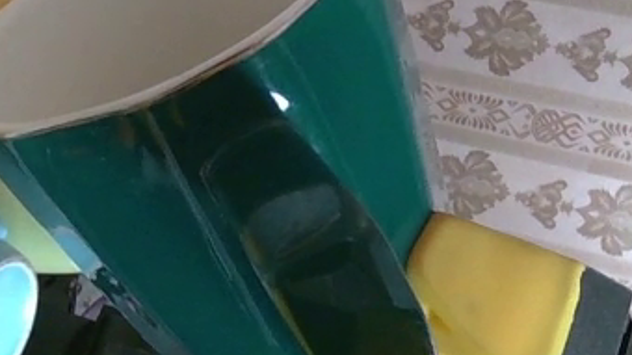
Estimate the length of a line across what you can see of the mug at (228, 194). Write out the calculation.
Actual size ≈ 6.9 cm
Opposite edges: (55, 238), (423, 146)
Size in pixels = sqrt((423 - 55)^2 + (238 - 146)^2) = 379 px
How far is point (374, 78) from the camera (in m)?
0.12
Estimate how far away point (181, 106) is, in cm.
10.4
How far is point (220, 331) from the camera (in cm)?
13.0
